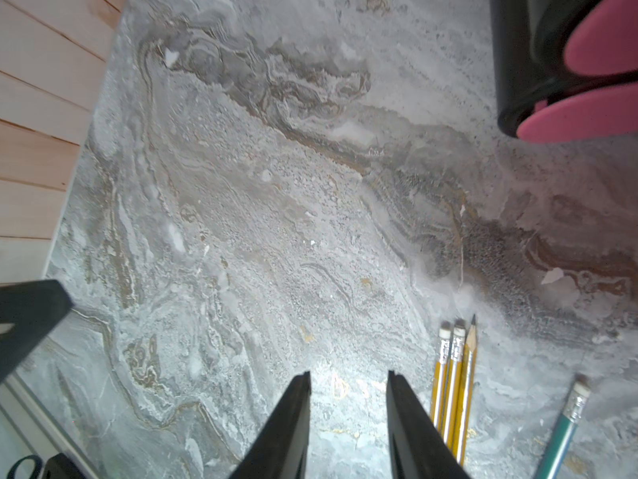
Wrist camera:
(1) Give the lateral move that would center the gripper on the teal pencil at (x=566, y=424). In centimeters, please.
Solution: right: 12.1 cm
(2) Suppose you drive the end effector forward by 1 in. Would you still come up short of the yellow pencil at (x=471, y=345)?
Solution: yes
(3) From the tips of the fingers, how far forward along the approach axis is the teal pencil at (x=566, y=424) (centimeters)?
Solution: 2.9 cm
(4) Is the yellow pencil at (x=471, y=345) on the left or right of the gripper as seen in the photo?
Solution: right
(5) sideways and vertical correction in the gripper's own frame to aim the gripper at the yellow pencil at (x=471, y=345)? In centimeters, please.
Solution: right: 7.4 cm, down: 4.3 cm
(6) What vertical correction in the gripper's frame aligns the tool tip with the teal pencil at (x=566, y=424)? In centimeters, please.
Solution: down: 6.8 cm
